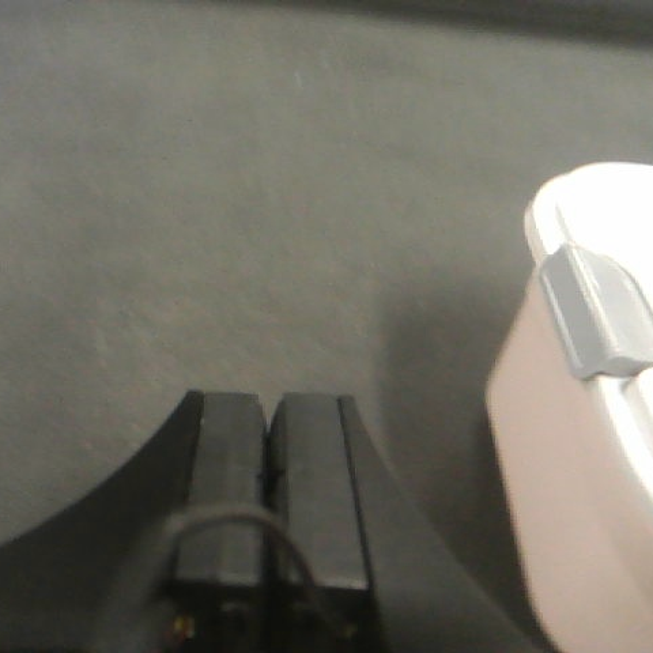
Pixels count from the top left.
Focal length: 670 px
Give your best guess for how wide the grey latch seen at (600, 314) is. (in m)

Close to 0.036 m.

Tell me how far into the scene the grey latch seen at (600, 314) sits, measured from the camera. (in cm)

That's 25.9 cm.

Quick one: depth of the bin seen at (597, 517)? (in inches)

It's about 10.5 in away.

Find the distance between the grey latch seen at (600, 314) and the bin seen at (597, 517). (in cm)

They're about 8.1 cm apart.

